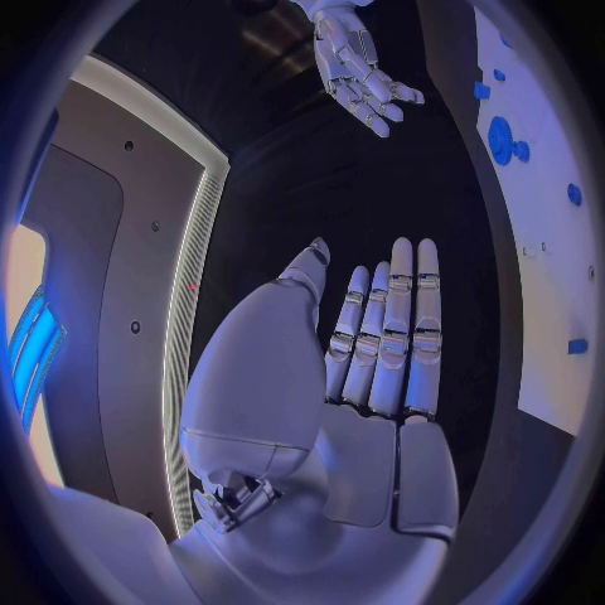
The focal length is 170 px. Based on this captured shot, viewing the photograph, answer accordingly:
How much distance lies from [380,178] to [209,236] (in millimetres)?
1261

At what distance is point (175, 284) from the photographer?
109.0cm

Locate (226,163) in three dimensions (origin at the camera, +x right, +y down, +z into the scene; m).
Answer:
(-0.741, -1.043, 1.300)

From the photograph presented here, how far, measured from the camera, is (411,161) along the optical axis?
1.725 ft

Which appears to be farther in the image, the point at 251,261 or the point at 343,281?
the point at 251,261

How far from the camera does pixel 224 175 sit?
1.30 meters

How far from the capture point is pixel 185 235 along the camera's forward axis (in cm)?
111.9

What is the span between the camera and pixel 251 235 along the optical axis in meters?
0.94

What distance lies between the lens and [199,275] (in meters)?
1.19

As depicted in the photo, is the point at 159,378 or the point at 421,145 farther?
the point at 159,378

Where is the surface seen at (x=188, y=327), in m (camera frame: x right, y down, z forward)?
(-0.905, 0.151, 1.139)

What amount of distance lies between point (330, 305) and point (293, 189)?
0.55 m

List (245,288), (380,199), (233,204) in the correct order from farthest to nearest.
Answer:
(233,204)
(245,288)
(380,199)

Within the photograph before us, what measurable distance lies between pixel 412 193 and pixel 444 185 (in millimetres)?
131

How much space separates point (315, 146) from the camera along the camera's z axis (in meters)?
0.80

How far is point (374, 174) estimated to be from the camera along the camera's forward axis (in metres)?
0.61

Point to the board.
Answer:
[548, 303]

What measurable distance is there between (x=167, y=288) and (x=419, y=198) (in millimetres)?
1592
